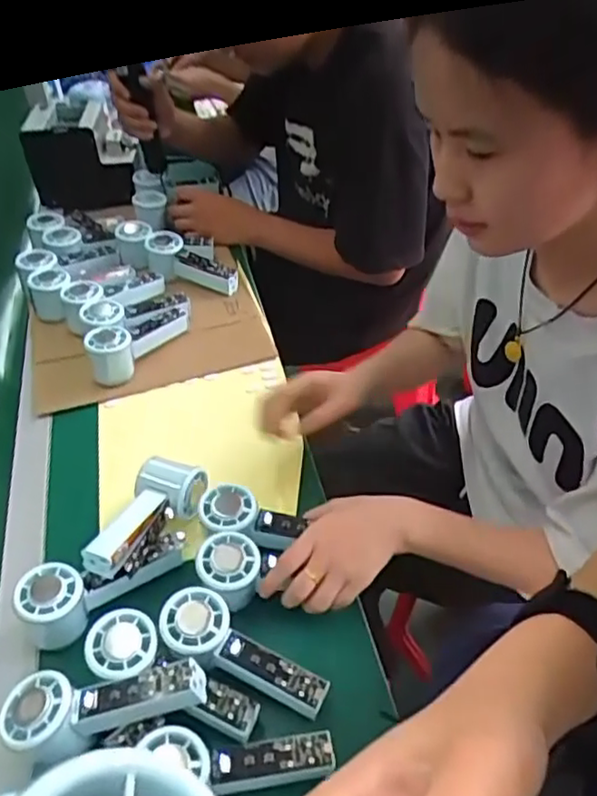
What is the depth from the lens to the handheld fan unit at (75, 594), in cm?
60.1
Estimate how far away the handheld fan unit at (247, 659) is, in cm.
54.3
